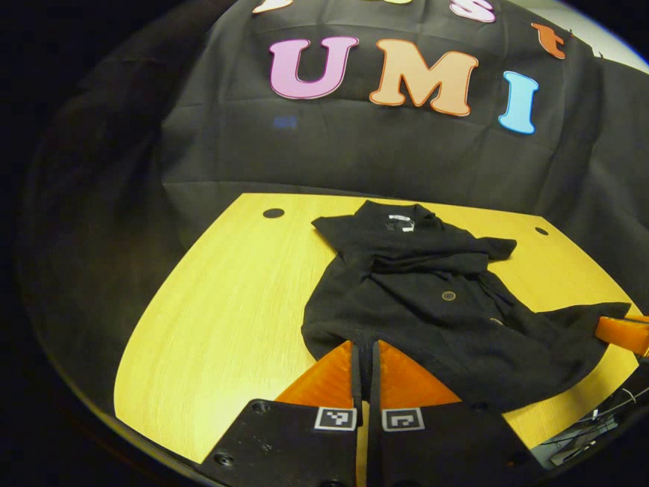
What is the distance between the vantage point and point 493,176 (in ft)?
2.06

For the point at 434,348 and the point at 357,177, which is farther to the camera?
the point at 357,177

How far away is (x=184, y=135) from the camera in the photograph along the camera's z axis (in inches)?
26.72

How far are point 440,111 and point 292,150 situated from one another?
0.51m

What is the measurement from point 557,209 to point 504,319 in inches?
27.79

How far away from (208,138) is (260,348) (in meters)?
0.80

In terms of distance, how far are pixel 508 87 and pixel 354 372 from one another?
93.9cm

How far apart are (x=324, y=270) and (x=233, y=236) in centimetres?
20.8

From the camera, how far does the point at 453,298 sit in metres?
0.28

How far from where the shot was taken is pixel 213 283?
0.33 m

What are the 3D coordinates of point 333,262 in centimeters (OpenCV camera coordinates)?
(1.4, 3.3, 35.4)

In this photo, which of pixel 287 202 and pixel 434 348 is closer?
pixel 434 348

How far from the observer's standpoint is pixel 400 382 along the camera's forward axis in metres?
0.09

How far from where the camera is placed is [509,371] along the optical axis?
0.16 metres

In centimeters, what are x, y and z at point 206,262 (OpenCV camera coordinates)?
(-20.4, 3.7, 37.0)

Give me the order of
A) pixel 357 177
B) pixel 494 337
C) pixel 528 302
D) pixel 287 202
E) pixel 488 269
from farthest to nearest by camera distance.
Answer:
pixel 357 177 > pixel 287 202 > pixel 488 269 > pixel 528 302 > pixel 494 337

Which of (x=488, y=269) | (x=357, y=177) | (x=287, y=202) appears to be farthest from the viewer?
(x=357, y=177)

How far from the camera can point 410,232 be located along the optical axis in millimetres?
392

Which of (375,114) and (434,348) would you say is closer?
(434,348)

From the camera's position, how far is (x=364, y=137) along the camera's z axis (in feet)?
2.23

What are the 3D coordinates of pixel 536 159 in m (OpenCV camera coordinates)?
(0.701, -0.336, 0.513)

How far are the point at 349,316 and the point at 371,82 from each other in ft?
2.42

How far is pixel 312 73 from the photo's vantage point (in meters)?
0.59
